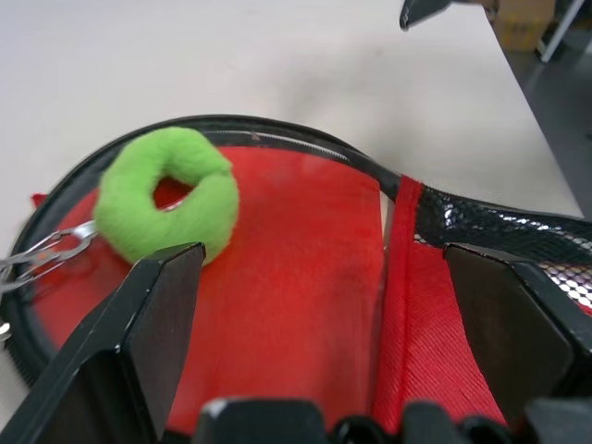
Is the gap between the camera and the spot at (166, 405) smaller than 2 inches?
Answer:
No
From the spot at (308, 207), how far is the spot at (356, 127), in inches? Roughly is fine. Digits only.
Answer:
4
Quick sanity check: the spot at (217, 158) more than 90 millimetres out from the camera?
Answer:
Yes
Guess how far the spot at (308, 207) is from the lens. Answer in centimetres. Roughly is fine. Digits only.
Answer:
18
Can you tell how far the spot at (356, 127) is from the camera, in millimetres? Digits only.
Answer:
252
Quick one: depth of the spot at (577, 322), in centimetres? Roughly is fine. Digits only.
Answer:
6
